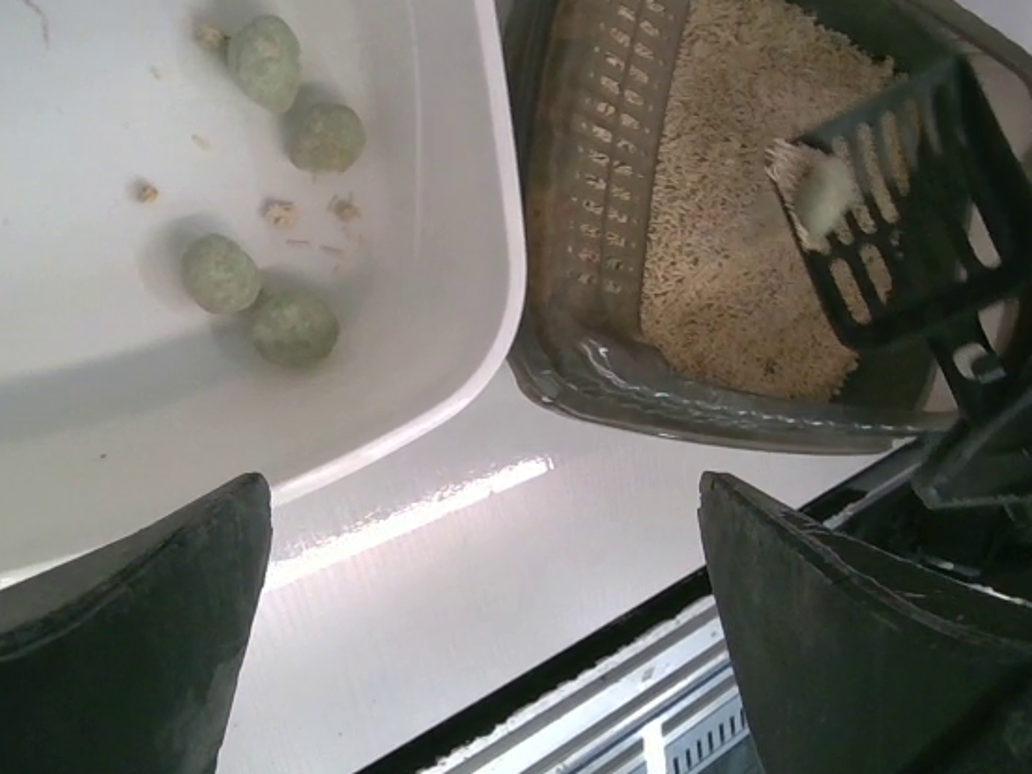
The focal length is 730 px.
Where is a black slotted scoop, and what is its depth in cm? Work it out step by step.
Pixel: (896, 272)
Edge pixels: (856, 107), (978, 347)
Apparent span = √((978 − 856)² + (347 − 107)²) = 269 px
Actual span ≈ 12.7 cm
Depth = focal length × actual span ÷ apparent span = 730 × 12.7 ÷ 269 = 34.5 cm
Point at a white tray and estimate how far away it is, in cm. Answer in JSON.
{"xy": [70, 402], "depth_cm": 27.4}
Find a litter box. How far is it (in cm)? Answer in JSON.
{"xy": [582, 356], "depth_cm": 30.1}
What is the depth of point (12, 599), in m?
0.085
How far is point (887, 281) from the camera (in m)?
0.348
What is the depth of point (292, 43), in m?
0.281
